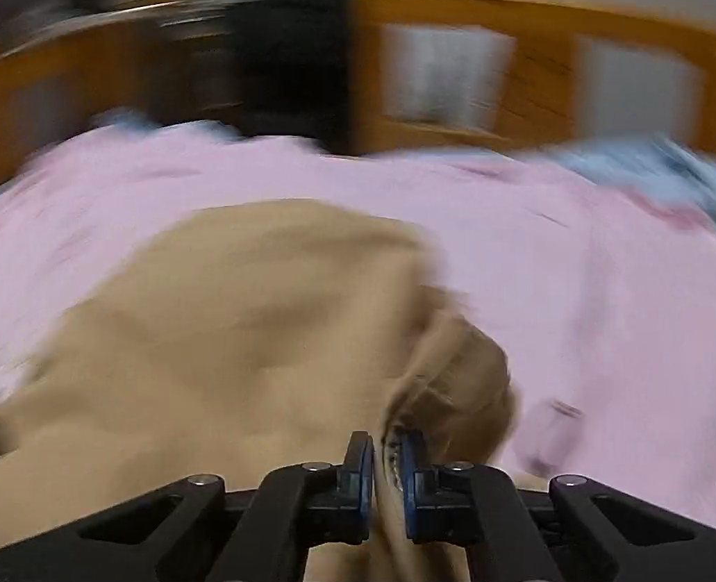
How far is the tan garment @ (242, 314) to the spot at pixel (180, 40)? [millimetres]
=> 1045 millimetres
what is distance of the tan garment @ (242, 314) to the camera
[millimetres]
=> 271 millimetres
What's the distance from my viewpoint to the spot at pixel (358, 522)? [millimetres]
=> 92 millimetres
I want to know how far the spot at pixel (598, 55) is from the camera. [millimetres]
=> 582 millimetres
The spot at pixel (60, 367) — depth? [millimetres]
=> 239 millimetres
which one is more distant the spot at pixel (692, 500) or the spot at pixel (180, 40)
=> the spot at pixel (180, 40)
Tell me the distance between the camera and the spot at pixel (602, 356). [millimetres]
=> 316 millimetres
Check whether the distance from the camera to the spot at pixel (237, 148) is below 2000 millimetres. True or false?
=> true
